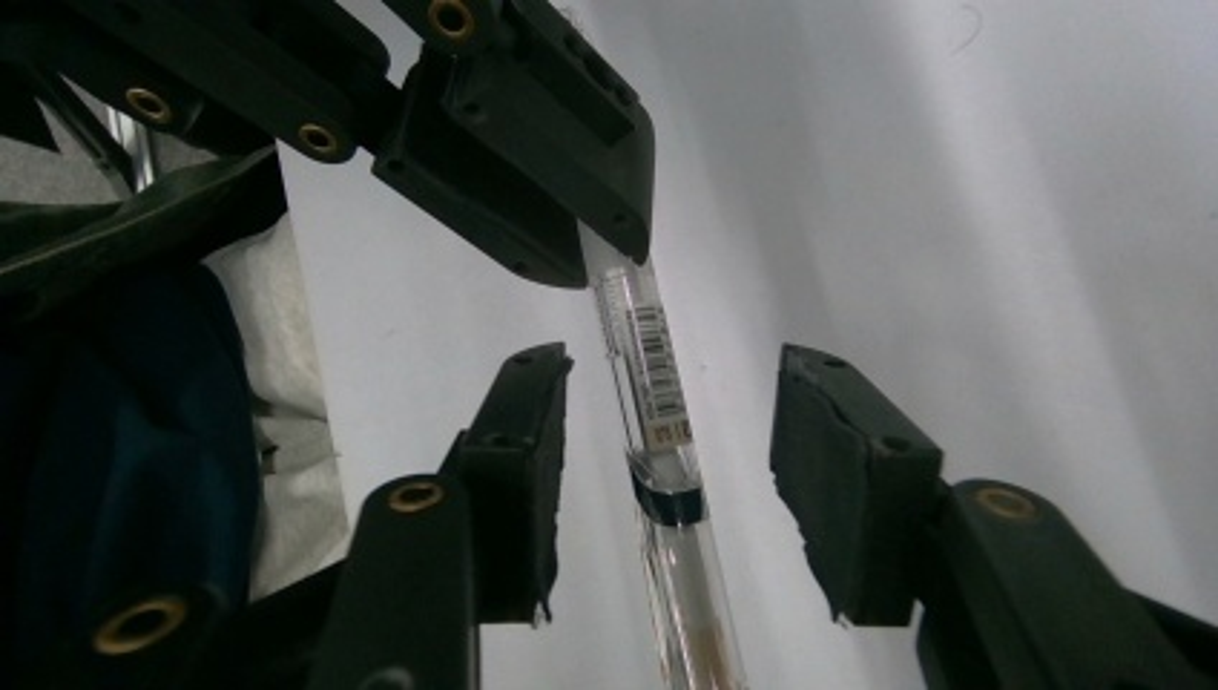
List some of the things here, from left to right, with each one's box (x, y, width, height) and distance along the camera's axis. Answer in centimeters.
- dark blue cloth: [0, 267, 259, 403]; 30.1 cm
- white fabric: [207, 216, 143, 382]; 33.0 cm

